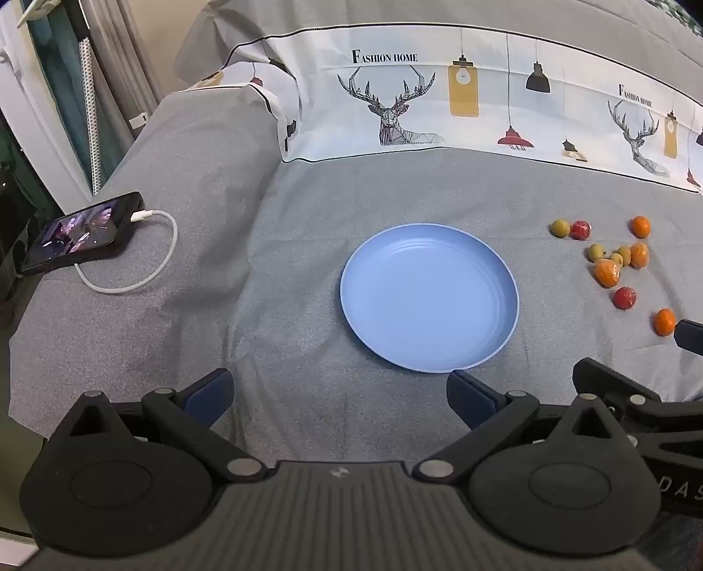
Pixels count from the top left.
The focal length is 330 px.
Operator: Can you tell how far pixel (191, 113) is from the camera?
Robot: 39.0 cm
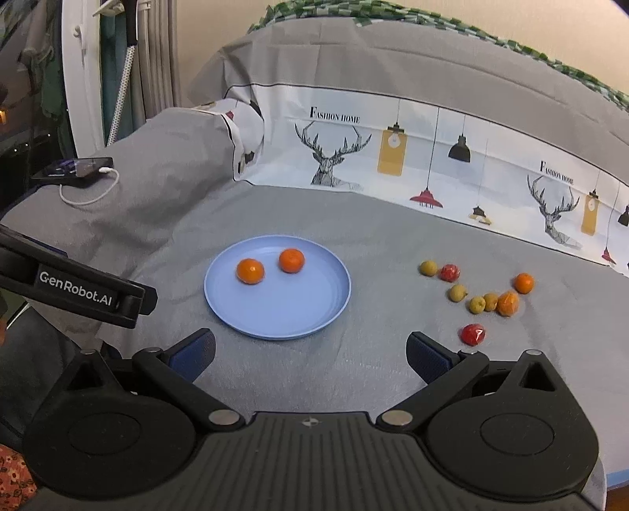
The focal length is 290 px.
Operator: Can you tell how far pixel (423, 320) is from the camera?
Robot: 38.8 cm
